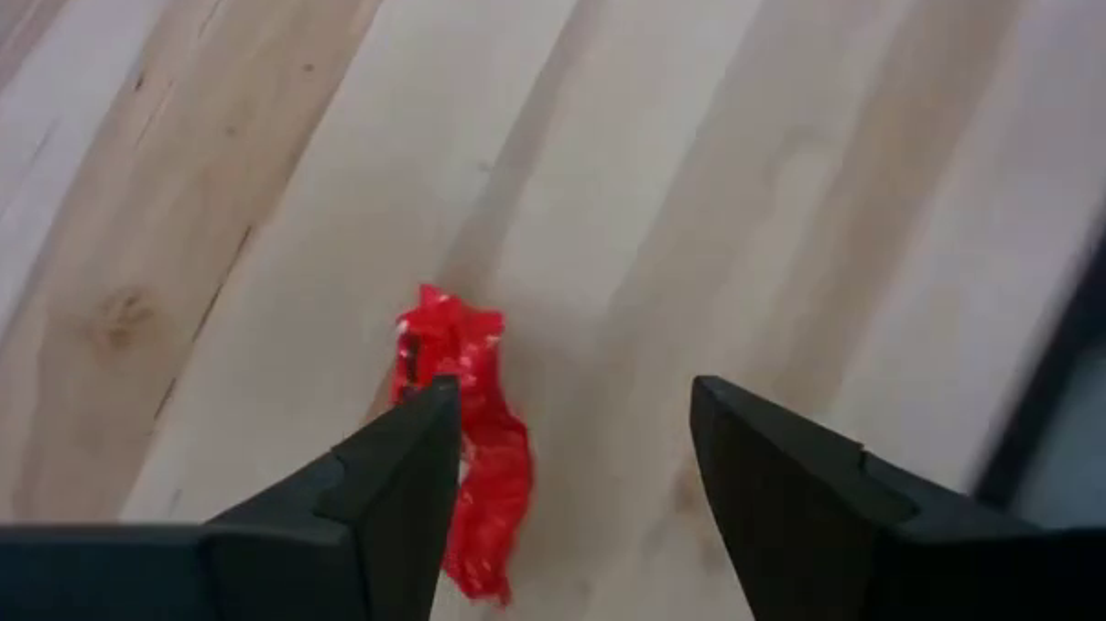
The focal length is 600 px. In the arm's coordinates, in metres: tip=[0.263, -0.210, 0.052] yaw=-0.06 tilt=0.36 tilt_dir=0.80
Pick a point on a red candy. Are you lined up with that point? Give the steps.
Red candy: at (449, 334)
Spot straight below the gripper: (514, 351)
Gap right in the picture ≈ -0.020 m
Gap up in the picture ≈ 0.008 m
Picture right, in the arm's axes = (cos(yaw), sin(yaw)) = (cos(-0.06), sin(-0.06)) = (0.998, -0.060)
Picture up, in the arm's axes = (-sin(yaw), cos(yaw)) = (0.060, 0.998)
Move = gap right × picture right + gap up × picture up = -0.020 × (0.998, -0.060) + 0.008 × (0.060, 0.998) = (-0.019, 0.009) m
Target = tip + move = (0.263, -0.210) + (-0.019, 0.009) = (0.244, -0.201) m
Length of the move = √((-0.019)² + 0.009²) = 0.021 m
Lined up (within 0.02 m)? 0.021 ≥ 0.02, so no
